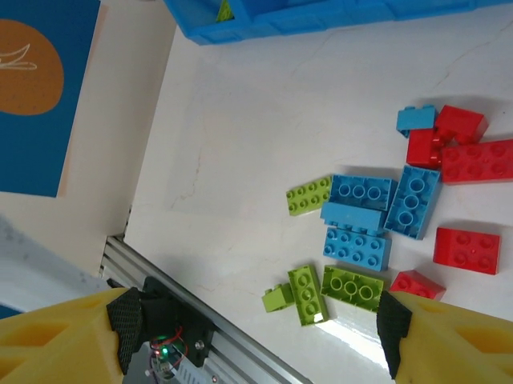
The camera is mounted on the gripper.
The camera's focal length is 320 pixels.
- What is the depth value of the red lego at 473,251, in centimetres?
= 25.1
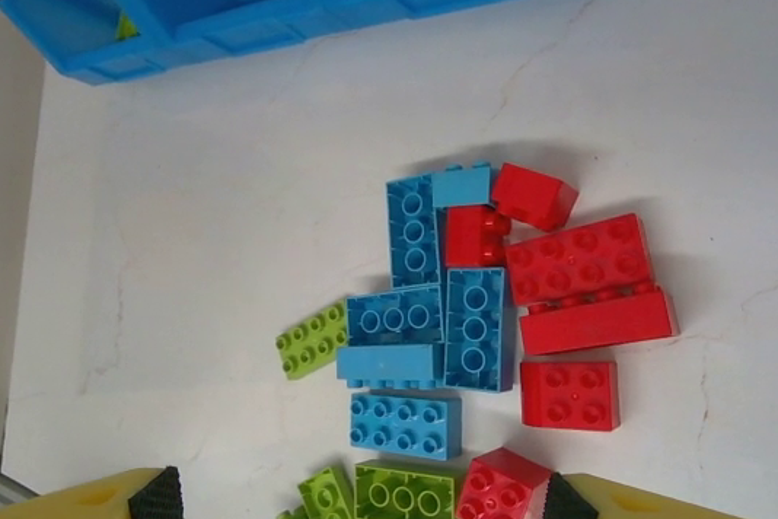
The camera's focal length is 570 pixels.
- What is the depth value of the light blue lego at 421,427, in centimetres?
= 31.5
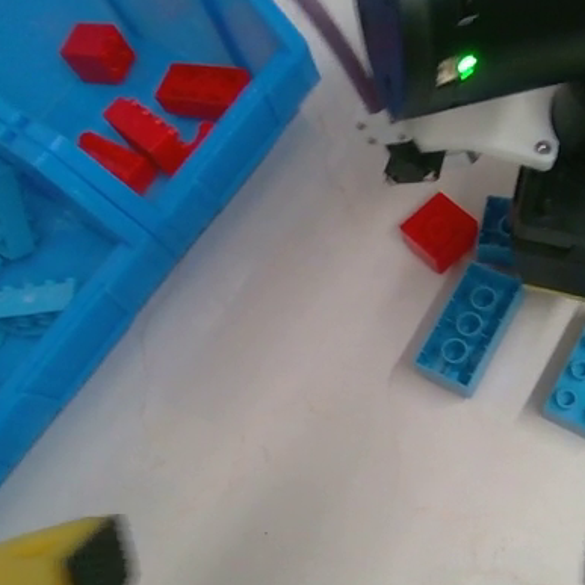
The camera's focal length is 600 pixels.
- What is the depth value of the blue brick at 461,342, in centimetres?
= 30.1
